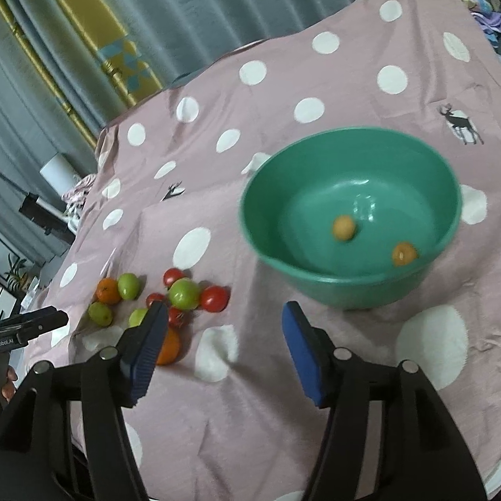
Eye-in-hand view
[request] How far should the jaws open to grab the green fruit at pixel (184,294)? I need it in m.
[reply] 0.035
